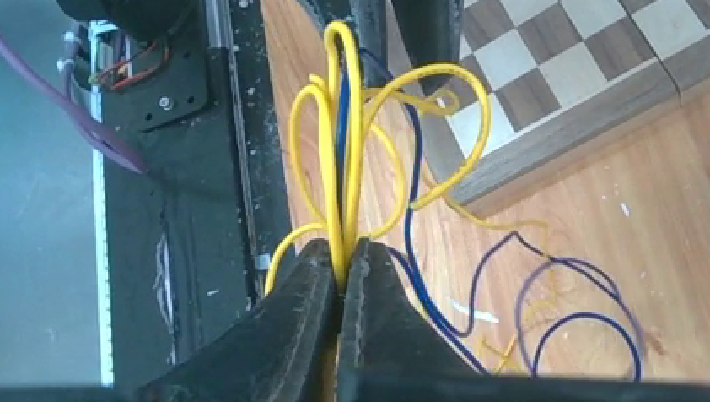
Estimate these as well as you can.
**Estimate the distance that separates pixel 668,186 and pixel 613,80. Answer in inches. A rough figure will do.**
approx 3 in

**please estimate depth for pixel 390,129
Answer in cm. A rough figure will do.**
About 48 cm.

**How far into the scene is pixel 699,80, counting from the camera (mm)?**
387 mm.

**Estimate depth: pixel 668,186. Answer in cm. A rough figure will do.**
40 cm or so.

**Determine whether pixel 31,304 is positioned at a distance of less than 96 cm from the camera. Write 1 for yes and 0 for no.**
1

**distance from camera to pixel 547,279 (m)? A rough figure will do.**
I'd say 0.42 m.

